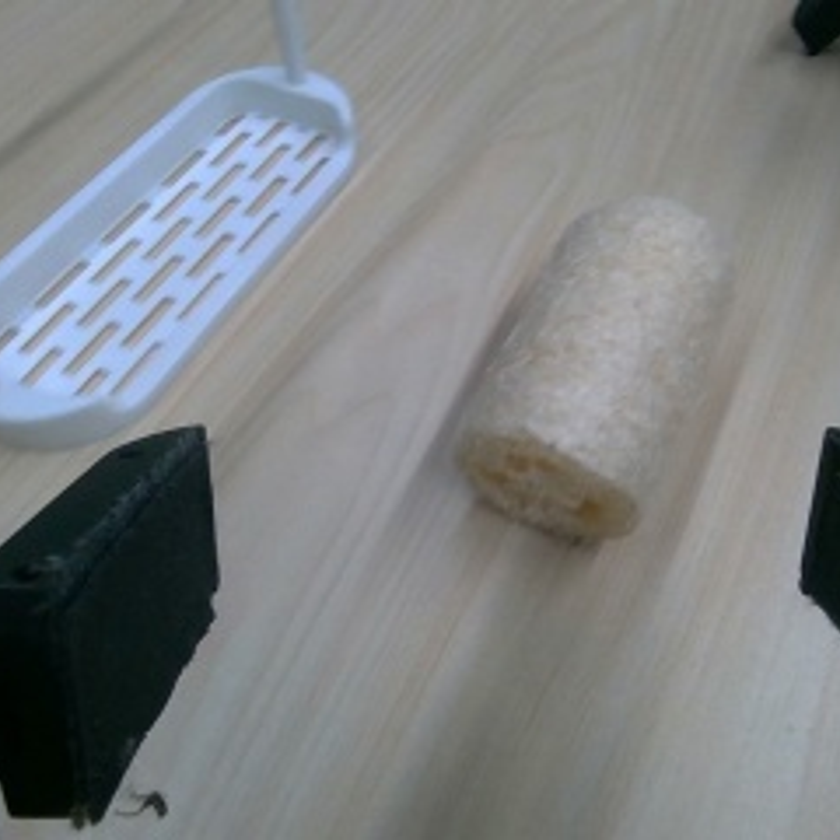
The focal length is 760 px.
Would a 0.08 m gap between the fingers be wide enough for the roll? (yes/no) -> yes
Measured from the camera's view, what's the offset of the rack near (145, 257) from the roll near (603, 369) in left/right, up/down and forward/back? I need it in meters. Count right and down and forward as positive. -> (-0.134, -0.043, 0.084)
